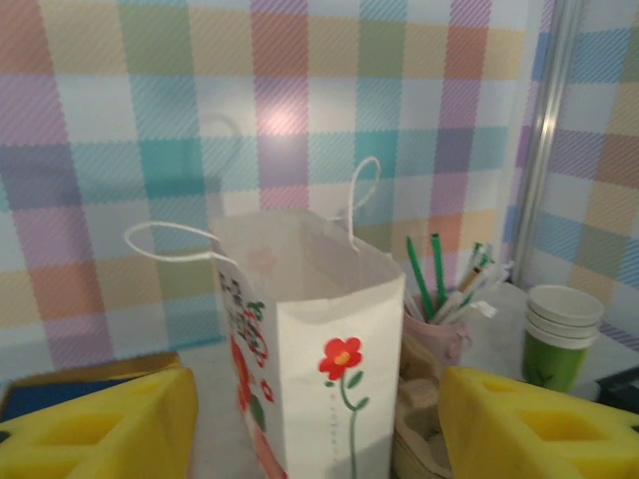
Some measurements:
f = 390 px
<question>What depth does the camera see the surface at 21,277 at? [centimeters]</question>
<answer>approx. 56.7cm</answer>
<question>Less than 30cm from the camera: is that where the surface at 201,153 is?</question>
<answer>no</answer>
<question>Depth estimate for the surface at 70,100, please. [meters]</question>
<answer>approx. 0.521m</answer>
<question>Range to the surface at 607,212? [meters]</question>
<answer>approx. 0.737m</answer>
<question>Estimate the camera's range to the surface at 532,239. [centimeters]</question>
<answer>approx. 88.8cm</answer>
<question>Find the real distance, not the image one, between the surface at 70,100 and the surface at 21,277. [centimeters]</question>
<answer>approx. 26.7cm</answer>
